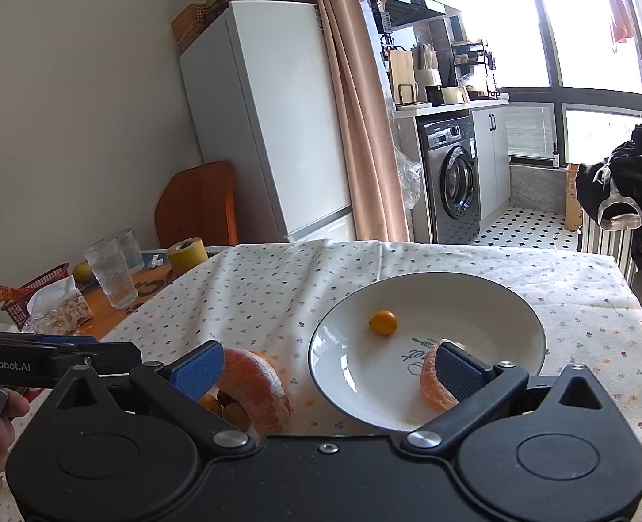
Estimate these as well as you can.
how far away is the crescent seen at 257,391 from the camera in this shot
(Unit: cm) Answer in JSON.
=> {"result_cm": 24.7}
Need to know if point 187,310 is further from the camera than the small yellow-orange kumquat seen at 383,323. Answer in JSON.
=> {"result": true}
What's the depth to point 549,106 in cm? Answer in JSON.
=> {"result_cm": 188.5}
Give me the depth of point 303,374. (Unit: cm) Answer in JSON.
=> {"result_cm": 30.3}
Distance of point 466,280 from the lens in cm? Answer in JSON.
=> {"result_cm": 32.3}
Can you measure the small yellow-orange kumquat seen at 383,323 to the crescent seen at 257,391 in cm? Answer in JSON.
=> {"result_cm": 13.9}
Need depth of point 81,91 from the camera. (Unit: cm) Answer in JSON.
=> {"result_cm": 96.4}
camera to point 90,137 distance pls
(Unit: cm) Answer in JSON.
=> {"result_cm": 104.5}
